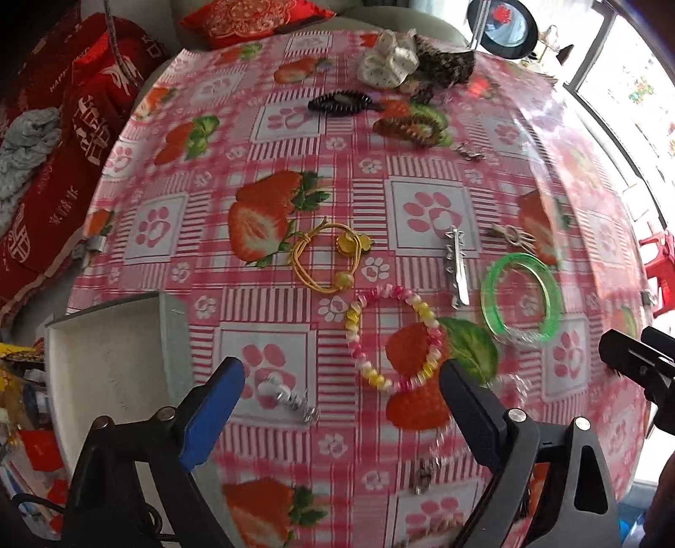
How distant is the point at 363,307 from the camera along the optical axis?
0.171m

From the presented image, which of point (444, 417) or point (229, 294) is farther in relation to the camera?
point (229, 294)

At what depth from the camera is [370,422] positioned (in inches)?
6.12

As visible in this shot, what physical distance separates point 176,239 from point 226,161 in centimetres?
8.9

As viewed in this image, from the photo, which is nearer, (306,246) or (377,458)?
(377,458)

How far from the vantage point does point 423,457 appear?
14.7 cm

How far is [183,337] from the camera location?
16.0 centimetres

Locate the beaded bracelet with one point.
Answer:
(390, 337)

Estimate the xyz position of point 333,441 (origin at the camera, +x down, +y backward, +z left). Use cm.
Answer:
(10.2, -15.3, 0.5)

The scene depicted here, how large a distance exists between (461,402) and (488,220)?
0.168m

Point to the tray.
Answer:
(110,358)

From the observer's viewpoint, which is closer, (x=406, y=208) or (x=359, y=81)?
(x=406, y=208)

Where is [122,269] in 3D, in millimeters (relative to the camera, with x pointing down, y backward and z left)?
(-19, -192, 216)

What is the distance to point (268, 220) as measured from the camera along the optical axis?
195 millimetres

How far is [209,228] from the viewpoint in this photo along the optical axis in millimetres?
196

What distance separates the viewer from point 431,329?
166mm

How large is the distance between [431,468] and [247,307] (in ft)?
0.580

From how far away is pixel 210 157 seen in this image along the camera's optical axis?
0.217m

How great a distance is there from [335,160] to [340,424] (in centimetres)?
20.9
